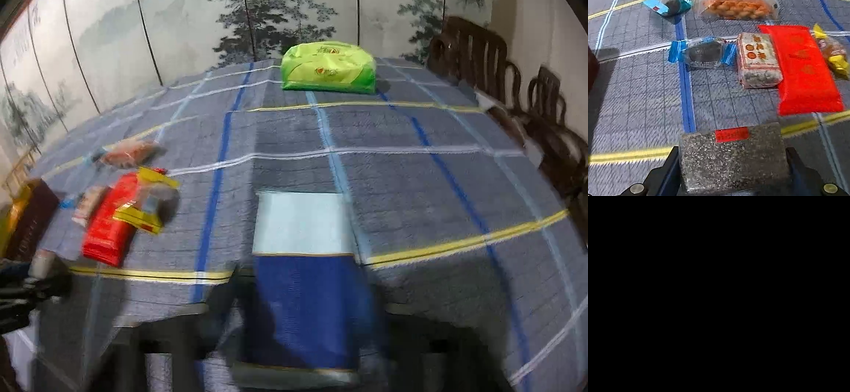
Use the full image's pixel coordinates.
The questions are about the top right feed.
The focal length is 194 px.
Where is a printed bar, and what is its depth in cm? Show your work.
Position in the image: (758, 60)
Edges: (736, 61), (778, 59)
Apparent size = √((778 − 736)² + (61 − 59)²) = 42 px
True size ≈ 3.3 cm
Depth = focal length × true size / apparent size = 194 × 3.3 / 42 = 15.2 cm
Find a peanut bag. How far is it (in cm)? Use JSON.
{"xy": [739, 6], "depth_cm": 19.8}
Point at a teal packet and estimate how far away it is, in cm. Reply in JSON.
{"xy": [670, 4], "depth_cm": 18.8}
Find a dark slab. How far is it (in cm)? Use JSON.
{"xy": [733, 158], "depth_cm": 9.6}
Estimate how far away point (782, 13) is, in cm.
22.3
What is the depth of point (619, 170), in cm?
11.9
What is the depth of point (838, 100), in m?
0.152
